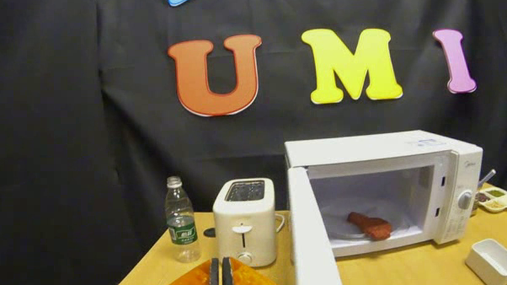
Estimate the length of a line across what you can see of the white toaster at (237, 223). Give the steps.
Physical size ≈ 11.1 cm
Edges: (215, 223), (276, 223)
Apparent size = 276 - 215 = 61 px
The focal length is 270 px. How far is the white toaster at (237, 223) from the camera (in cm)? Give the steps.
Depth = focal length × physical size / apparent size = 270 × 11.1 / 61 = 49.1 cm
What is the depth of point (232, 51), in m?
0.814
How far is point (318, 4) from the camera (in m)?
0.777
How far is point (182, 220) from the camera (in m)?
0.491
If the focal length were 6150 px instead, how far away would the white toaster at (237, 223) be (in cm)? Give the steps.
Depth = focal length × physical size / apparent size = 6150 × 11.1 / 61 = 1119.1 cm
